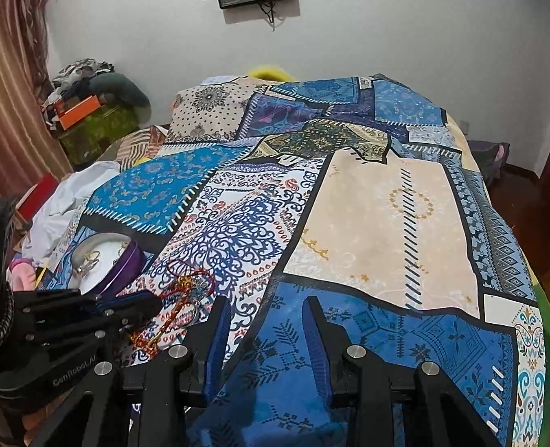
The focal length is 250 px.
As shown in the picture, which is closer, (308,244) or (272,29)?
(308,244)

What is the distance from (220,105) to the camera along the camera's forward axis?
599mm

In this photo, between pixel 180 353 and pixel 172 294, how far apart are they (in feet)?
0.39

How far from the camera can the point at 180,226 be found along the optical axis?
29.5cm

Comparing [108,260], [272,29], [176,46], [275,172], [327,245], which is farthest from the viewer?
[176,46]

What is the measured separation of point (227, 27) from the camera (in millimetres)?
1102

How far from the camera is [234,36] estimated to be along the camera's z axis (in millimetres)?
1140

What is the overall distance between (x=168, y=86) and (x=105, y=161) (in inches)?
33.26

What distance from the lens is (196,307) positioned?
168 millimetres

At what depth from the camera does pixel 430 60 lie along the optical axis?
3.253 ft

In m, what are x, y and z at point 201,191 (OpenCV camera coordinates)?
(-0.098, -0.044, 0.327)

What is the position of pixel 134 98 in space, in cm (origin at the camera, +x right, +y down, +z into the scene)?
(-94.3, -88.1, 137.6)

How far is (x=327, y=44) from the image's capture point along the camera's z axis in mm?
1104

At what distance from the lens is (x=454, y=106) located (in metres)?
1.14

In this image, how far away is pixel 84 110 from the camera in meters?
1.10

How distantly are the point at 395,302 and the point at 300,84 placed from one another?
0.74 m

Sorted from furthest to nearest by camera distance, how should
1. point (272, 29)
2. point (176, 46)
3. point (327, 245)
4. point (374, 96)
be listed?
1. point (176, 46)
2. point (272, 29)
3. point (374, 96)
4. point (327, 245)

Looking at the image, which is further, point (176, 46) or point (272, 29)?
point (176, 46)

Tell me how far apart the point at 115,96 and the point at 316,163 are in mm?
1665

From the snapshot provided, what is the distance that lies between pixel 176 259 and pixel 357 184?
204 mm

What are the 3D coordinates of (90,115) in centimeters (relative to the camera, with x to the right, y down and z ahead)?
(-112.6, -70.1, 115.0)

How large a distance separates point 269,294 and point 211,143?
49.3 cm

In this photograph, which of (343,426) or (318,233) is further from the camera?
(318,233)
